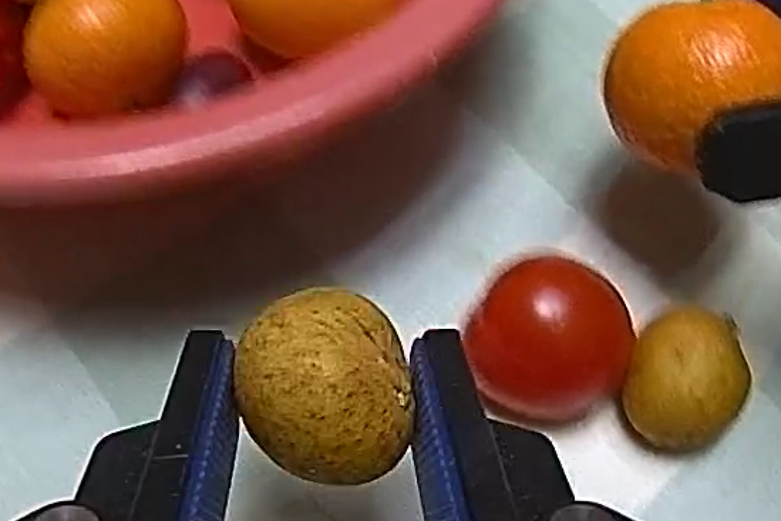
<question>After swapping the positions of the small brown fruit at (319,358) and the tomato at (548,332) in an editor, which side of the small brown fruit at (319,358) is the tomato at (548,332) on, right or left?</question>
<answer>left</answer>
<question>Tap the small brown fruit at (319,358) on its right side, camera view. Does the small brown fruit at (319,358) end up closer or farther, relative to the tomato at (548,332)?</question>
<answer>farther</answer>
